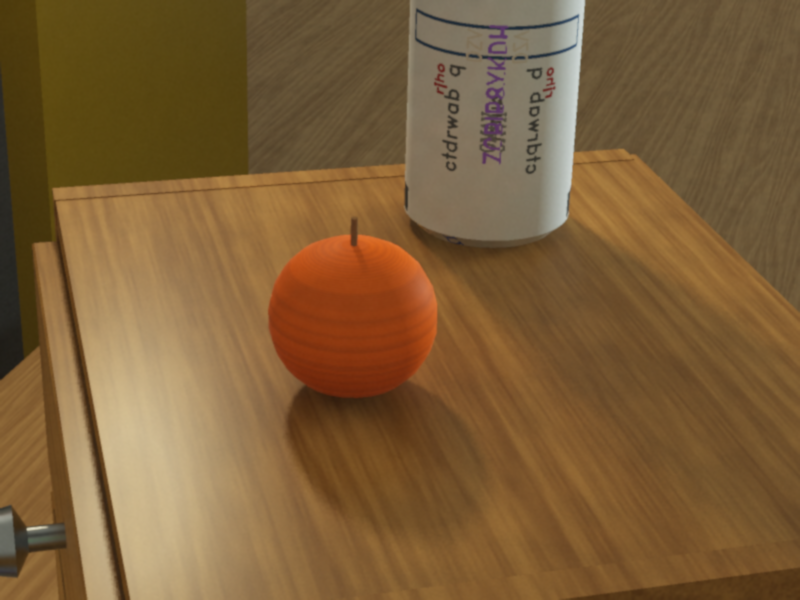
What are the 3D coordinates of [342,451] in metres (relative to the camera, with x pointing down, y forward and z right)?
(0.051, 0.571, -0.019)

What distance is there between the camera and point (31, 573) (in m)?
1.19

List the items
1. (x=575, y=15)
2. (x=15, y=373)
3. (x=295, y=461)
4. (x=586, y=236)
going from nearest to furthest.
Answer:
(x=295, y=461) → (x=575, y=15) → (x=586, y=236) → (x=15, y=373)

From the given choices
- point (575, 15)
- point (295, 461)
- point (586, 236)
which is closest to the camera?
point (295, 461)

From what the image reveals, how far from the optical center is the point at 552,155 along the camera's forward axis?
71.0 cm

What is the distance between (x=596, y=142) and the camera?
3827 mm

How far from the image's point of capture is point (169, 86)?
6.643ft

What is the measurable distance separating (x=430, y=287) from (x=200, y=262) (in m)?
0.14

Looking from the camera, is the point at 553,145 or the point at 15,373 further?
the point at 15,373

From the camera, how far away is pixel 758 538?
0.53 metres

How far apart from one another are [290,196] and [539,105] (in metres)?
0.14

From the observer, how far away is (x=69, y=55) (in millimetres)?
1767

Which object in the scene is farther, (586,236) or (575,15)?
(586,236)

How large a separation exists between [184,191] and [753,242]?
106.05 inches

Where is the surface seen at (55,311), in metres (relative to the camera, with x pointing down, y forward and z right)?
(0.005, 0.695, -0.141)

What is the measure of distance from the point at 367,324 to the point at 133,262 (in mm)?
166

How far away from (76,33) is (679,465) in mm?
1324

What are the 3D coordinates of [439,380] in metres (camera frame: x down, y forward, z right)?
(0.029, 0.617, 0.014)

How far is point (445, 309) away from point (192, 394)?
117mm

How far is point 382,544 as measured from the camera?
522 millimetres

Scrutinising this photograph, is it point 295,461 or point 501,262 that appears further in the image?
point 501,262

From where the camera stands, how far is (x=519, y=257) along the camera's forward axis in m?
0.72

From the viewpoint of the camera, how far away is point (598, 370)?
62.7 cm
